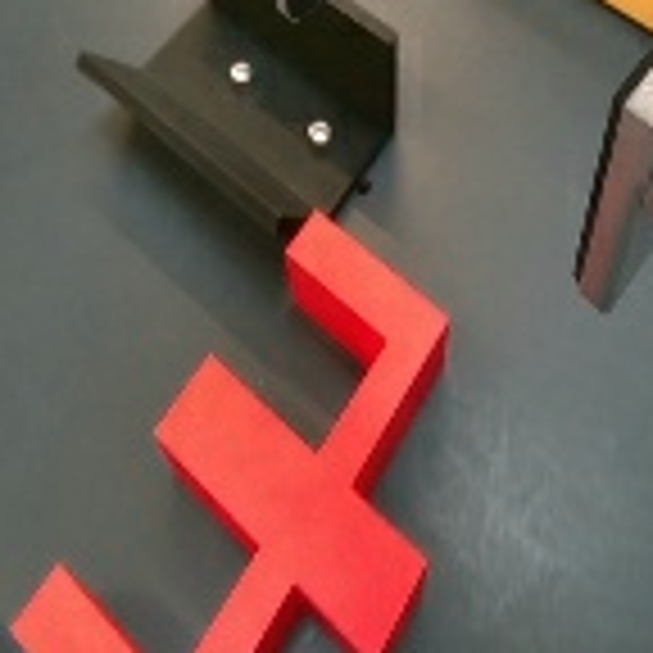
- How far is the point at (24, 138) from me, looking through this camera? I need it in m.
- Approx. 0.361 meters
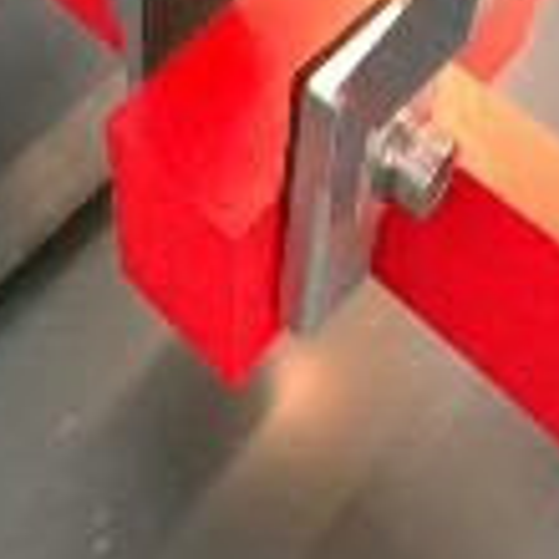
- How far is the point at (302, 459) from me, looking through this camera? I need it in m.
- Approx. 0.222 meters
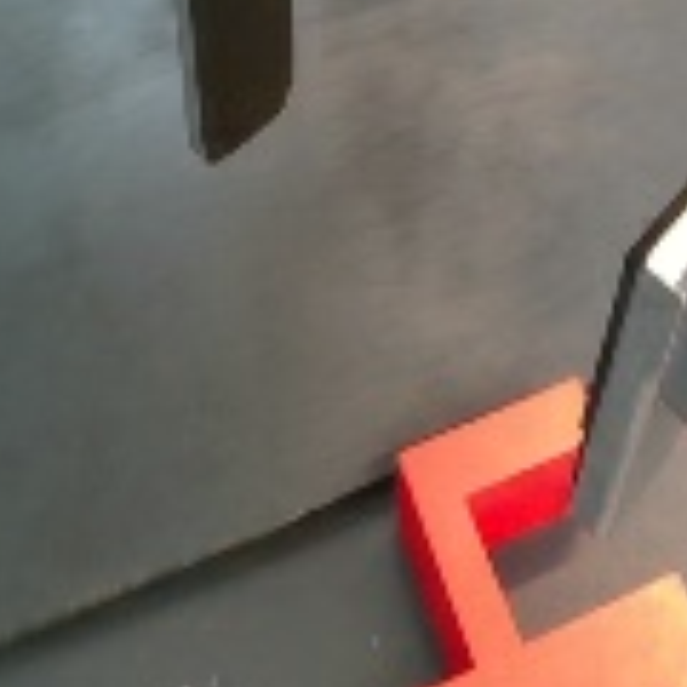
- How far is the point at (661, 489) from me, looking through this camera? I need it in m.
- Approx. 0.317 meters
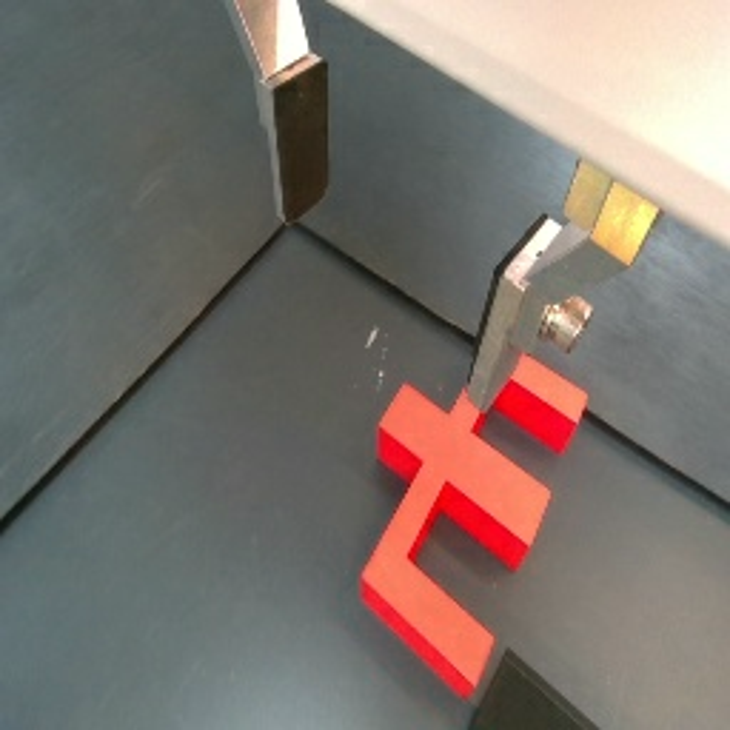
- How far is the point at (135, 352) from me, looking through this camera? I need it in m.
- Approx. 0.321 meters
